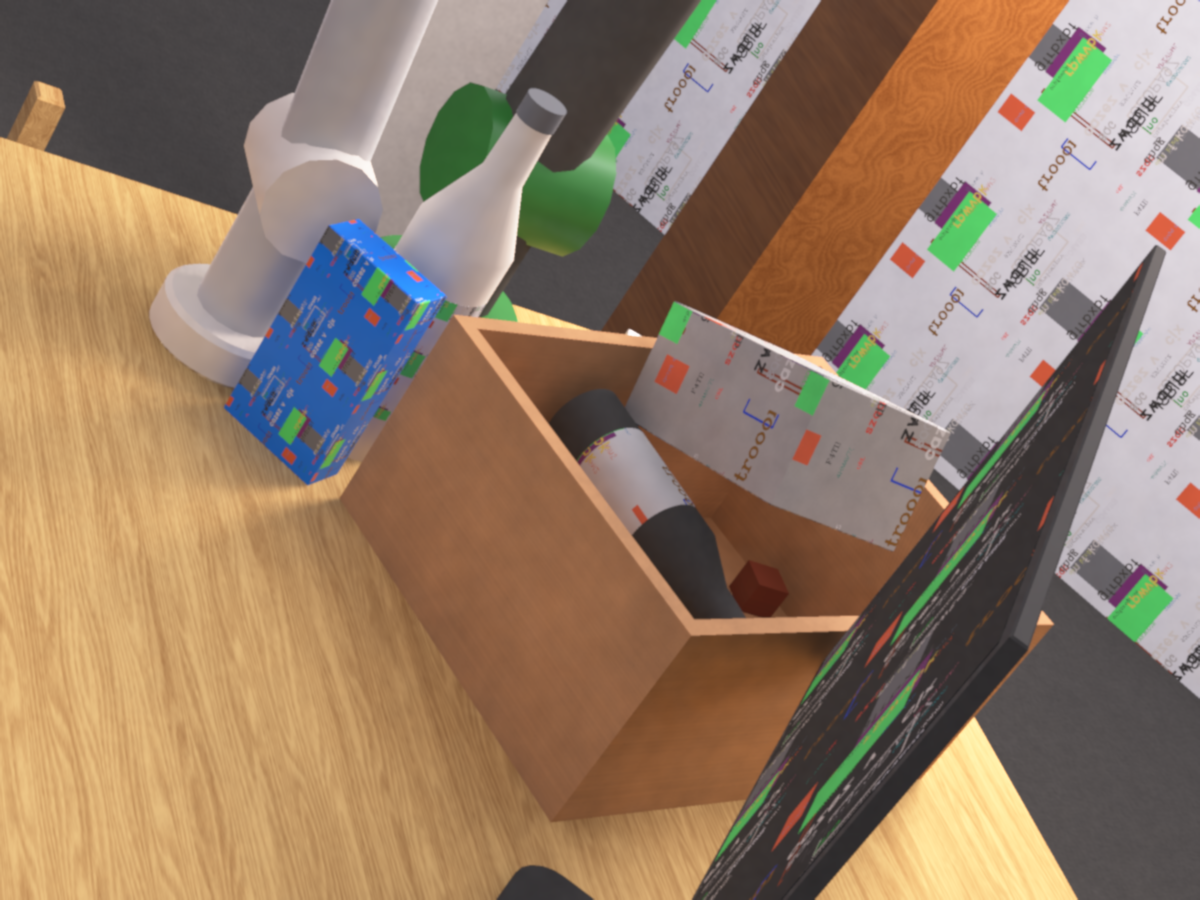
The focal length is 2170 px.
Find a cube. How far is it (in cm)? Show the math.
Location: (758, 589)
Opposite edges: (738, 574), (779, 605)
Apparent size = √((779 - 738)² + (605 - 574)²) = 51 px
True size ≈ 4.1 cm
Distance from the camera = focal length × true size / apparent size = 2170 × 4.1 / 51 = 174.5 cm
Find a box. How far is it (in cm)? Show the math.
Location: (334, 350)
Opposite edges: (270, 450), (394, 250)
Apparent size = √((394 - 270)² + (450 - 250)²) = 235 px
True size ≈ 17.2 cm
Distance from the camera = focal length × true size / apparent size = 2170 × 17.2 / 235 = 158.8 cm
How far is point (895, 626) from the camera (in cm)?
113.4
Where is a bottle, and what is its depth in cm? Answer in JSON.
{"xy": [646, 500], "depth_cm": 149.8}
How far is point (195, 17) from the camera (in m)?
4.16
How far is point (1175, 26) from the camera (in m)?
3.98
